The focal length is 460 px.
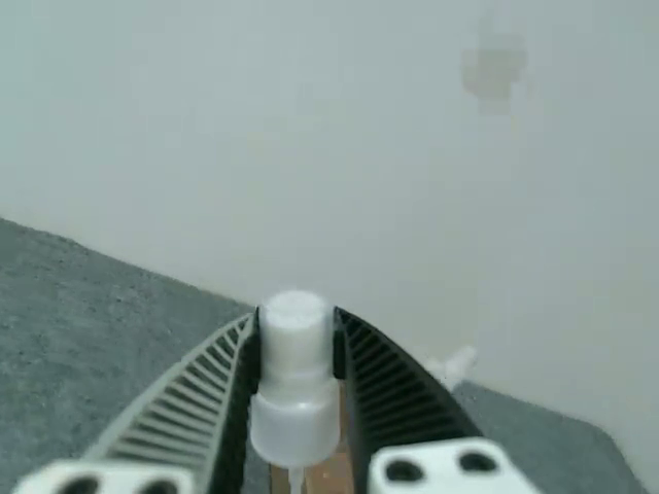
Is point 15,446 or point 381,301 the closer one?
point 15,446

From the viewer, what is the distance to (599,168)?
1.779ft

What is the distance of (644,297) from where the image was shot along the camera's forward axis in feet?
2.138

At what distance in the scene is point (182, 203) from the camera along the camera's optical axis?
0.490m

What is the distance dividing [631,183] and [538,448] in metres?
0.356

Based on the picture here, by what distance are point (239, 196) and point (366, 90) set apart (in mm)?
170

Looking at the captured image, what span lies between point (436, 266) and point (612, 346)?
332 millimetres

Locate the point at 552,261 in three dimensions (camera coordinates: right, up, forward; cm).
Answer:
(28.8, -1.6, 59.8)

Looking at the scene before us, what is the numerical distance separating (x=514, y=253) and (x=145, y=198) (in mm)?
438

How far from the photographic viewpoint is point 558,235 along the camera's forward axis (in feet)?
1.902

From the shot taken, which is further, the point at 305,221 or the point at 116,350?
the point at 305,221

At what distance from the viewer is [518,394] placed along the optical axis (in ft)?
2.332

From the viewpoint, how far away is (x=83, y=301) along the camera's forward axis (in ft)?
1.386

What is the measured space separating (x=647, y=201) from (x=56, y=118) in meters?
0.664

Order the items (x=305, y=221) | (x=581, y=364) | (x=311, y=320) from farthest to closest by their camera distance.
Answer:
(x=581, y=364)
(x=305, y=221)
(x=311, y=320)

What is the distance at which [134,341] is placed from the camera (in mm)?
412

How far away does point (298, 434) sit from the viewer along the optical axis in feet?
0.414

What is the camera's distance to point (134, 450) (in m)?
0.077

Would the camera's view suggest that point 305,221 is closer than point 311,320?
No

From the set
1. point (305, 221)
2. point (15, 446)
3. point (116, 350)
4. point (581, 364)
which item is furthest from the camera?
point (581, 364)

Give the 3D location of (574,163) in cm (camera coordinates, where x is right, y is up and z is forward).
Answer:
(28.2, 9.9, 53.4)

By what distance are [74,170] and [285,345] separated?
429 millimetres

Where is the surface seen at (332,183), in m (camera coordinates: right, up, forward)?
(0.004, 0.071, 0.504)
